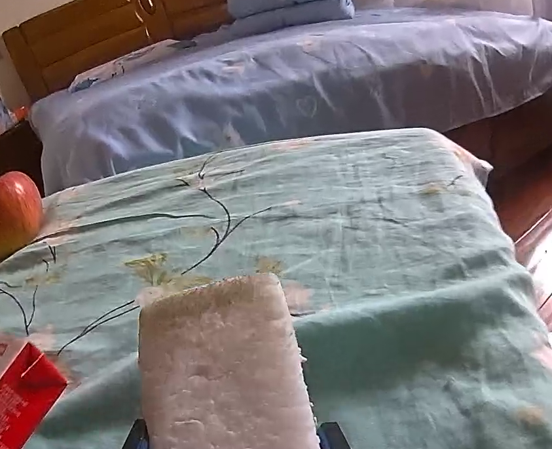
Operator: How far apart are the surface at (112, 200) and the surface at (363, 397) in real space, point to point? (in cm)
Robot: roughly 32.5 cm
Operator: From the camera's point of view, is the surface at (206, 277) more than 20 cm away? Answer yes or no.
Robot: yes
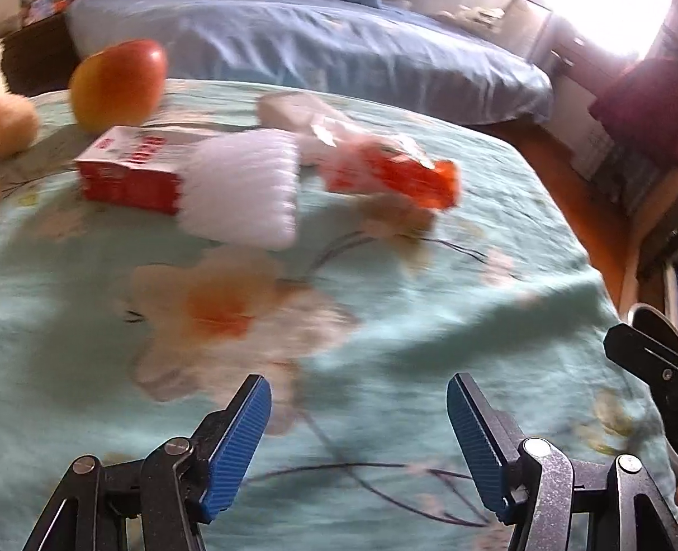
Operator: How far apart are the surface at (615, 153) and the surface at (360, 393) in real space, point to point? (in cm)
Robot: roughly 249.9 cm
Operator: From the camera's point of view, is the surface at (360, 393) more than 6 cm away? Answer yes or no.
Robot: yes
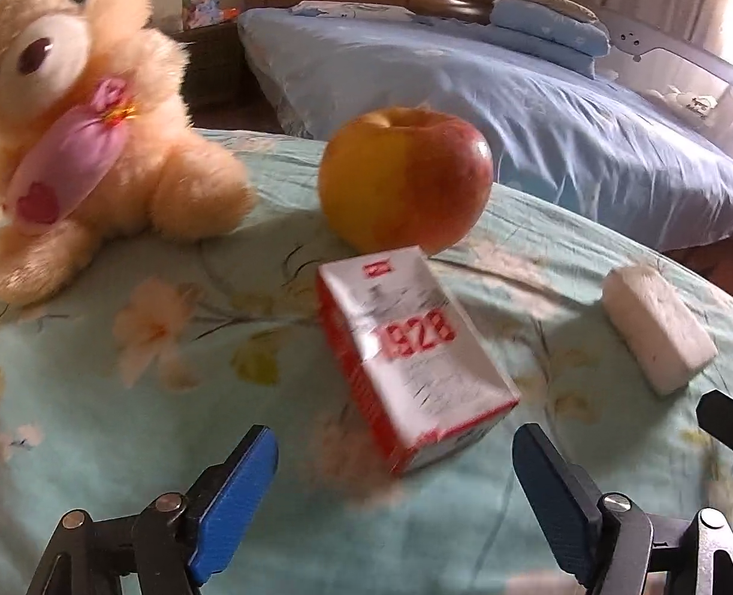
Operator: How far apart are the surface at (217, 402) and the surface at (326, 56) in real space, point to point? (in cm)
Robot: roughly 54.7 cm
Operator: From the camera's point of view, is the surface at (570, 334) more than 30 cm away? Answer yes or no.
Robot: no
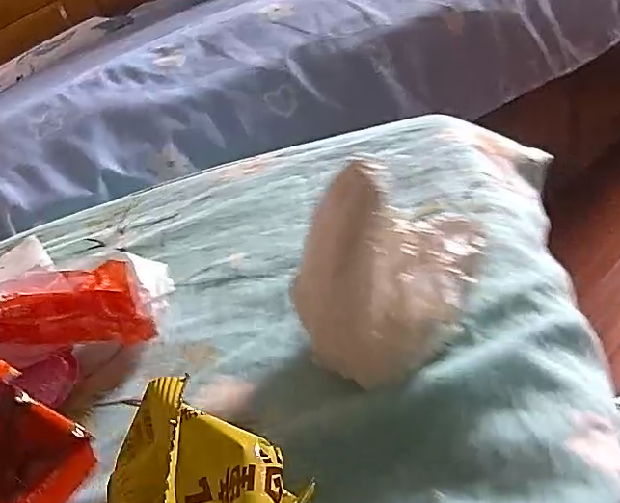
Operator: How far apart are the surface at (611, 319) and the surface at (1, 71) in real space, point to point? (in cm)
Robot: roughly 210.4 cm
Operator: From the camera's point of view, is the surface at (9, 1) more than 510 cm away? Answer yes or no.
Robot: no
